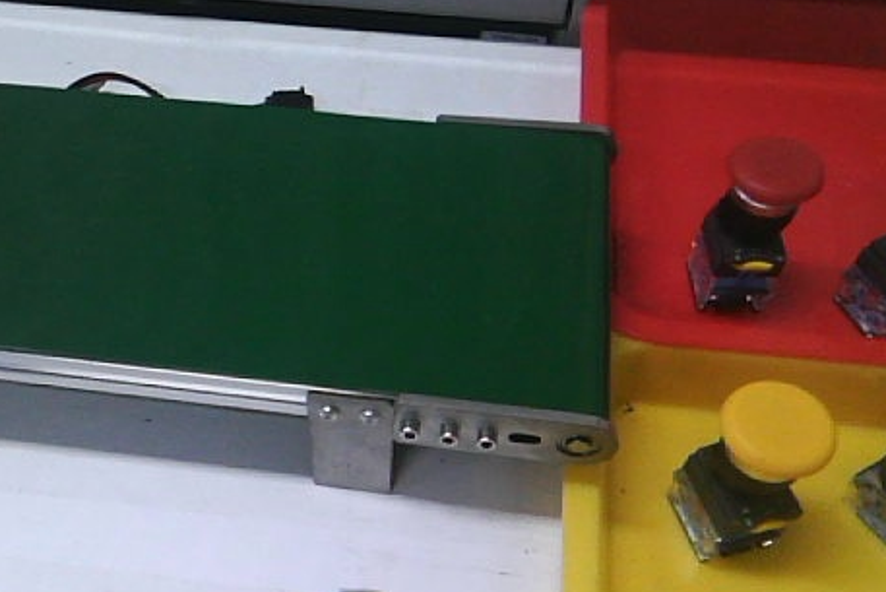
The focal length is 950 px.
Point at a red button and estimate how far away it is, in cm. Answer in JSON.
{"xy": [778, 171], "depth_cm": 39.0}
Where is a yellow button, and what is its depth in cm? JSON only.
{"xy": [778, 429], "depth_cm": 32.4}
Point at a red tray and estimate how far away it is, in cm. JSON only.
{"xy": [695, 70], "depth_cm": 54.0}
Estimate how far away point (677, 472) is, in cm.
38.0
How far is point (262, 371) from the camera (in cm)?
35.5
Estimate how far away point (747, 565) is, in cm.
37.9
